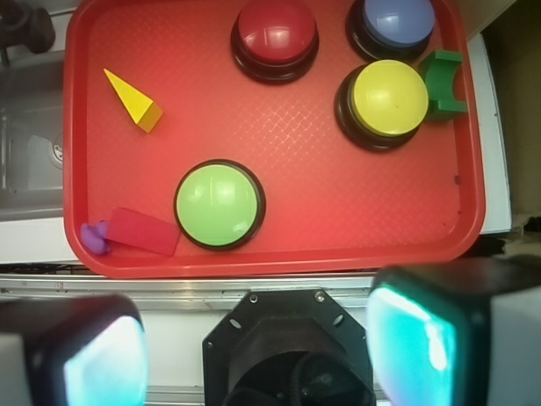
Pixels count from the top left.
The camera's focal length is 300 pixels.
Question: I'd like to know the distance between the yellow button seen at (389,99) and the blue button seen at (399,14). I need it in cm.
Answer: 8.6 cm.

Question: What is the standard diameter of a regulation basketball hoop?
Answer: A regulation basketball hoop has an inner diameter of 18 inches, or approximately 46 centimetres.

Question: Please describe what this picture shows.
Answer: The picture shows a red tray holding four coloured push buttons and several small coloured blocks, set beside a grey sink and viewed from above a robotic gripper.

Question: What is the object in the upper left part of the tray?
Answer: A yellow wedge-shaped block.

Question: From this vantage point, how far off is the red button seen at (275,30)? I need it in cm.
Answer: 26.0 cm.

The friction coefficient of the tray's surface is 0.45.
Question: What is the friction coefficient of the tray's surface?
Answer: The friction coefficient of the tray's surface is 0.45.

